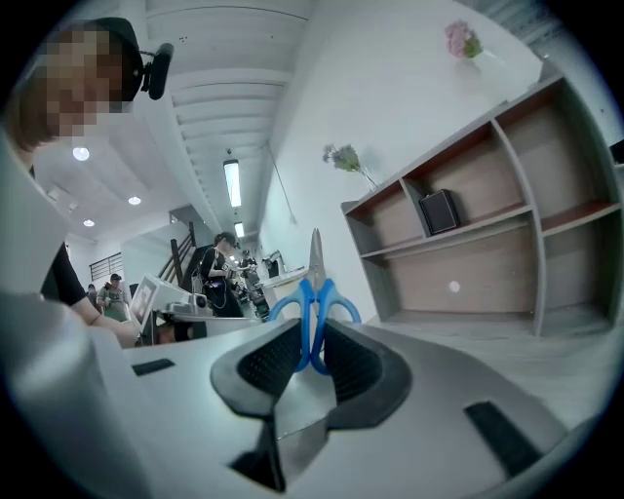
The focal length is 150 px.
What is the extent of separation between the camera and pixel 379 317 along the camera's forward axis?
0.50 m

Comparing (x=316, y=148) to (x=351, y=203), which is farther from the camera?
(x=316, y=148)

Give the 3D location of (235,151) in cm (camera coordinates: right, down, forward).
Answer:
(-90.6, -114.8, 146.0)

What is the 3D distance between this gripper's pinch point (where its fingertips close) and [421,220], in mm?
356

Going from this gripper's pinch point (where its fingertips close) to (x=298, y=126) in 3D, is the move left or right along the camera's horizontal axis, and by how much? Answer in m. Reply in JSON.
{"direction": "left", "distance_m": 0.083}

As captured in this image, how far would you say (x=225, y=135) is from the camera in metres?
1.21

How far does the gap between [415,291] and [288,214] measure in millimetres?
1285

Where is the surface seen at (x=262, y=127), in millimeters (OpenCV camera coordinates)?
(-528, -1306, 1290)

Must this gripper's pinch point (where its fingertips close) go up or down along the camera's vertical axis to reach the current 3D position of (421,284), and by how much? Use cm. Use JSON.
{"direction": "down", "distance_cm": 7.1}

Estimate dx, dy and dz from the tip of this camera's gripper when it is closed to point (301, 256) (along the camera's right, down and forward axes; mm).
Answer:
(-92, 35, 1346)

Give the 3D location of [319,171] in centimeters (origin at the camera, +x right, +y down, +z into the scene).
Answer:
(4.6, -46.8, 83.7)

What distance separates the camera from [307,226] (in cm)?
117.2

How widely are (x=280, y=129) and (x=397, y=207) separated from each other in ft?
4.27

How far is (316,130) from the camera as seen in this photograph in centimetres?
71.9

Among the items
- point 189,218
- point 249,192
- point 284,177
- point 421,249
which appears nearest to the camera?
point 421,249

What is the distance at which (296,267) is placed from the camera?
1.67 meters

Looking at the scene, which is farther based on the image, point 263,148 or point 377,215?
point 263,148

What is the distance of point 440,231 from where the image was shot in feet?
0.94

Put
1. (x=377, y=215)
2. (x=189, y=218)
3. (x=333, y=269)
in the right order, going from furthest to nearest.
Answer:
(x=189, y=218) > (x=333, y=269) > (x=377, y=215)

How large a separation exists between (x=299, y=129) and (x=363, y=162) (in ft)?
2.12

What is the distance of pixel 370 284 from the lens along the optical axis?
1.687 feet

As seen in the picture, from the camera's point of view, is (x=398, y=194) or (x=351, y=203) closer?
(x=398, y=194)

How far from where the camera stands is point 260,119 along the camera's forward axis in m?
1.19

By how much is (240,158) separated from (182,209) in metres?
3.15

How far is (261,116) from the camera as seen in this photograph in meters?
1.16

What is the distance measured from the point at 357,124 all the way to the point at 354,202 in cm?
33.1

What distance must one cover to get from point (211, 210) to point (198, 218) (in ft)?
6.41
